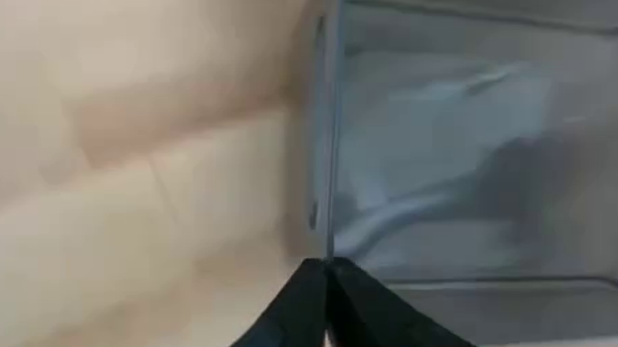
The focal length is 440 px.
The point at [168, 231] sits 6.3 inches from the camera.
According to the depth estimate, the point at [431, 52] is 7.8 inches from the camera.
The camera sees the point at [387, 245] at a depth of 7.5 inches.
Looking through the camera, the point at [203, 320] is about 6.3 inches away.
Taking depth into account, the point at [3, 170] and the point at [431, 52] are 6.8 inches apart.
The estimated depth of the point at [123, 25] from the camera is 6.5 inches.
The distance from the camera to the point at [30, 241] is 5.6 inches.
